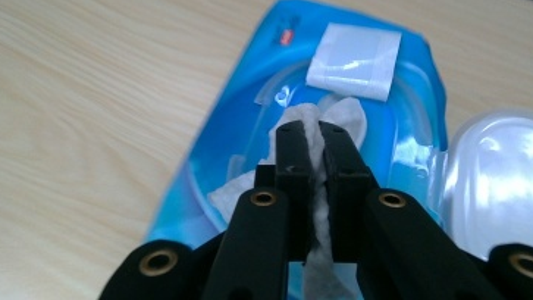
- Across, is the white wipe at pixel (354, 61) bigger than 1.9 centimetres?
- yes
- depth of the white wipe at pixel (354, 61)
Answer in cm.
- approximately 15.6 centimetres
